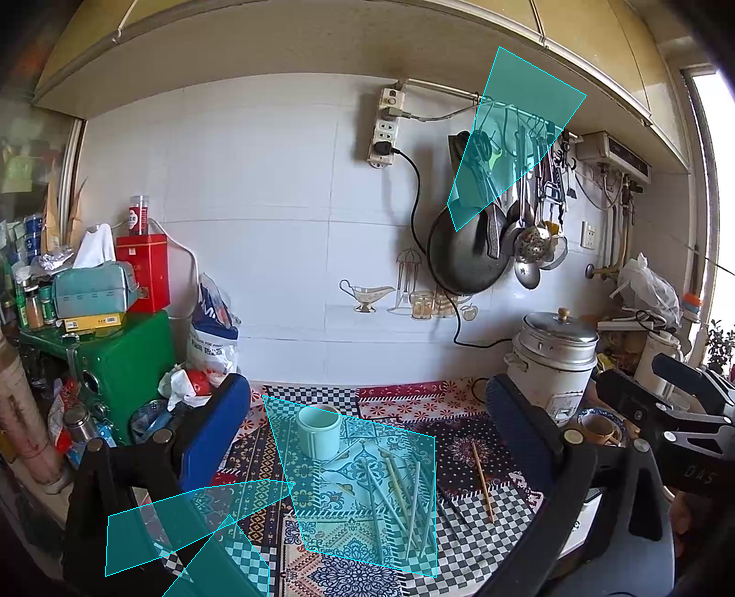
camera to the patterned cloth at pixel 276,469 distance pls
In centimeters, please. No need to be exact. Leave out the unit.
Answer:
46
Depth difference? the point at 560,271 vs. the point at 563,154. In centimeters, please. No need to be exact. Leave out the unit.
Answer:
16
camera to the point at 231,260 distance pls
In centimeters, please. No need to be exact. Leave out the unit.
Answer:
63
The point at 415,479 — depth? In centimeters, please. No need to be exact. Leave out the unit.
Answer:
46
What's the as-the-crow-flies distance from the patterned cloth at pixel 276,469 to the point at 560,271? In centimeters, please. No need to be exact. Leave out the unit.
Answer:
94
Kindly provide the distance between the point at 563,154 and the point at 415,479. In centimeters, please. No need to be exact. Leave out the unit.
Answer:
90
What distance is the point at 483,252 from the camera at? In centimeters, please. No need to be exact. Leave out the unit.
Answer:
61
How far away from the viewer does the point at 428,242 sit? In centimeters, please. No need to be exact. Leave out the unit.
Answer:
62
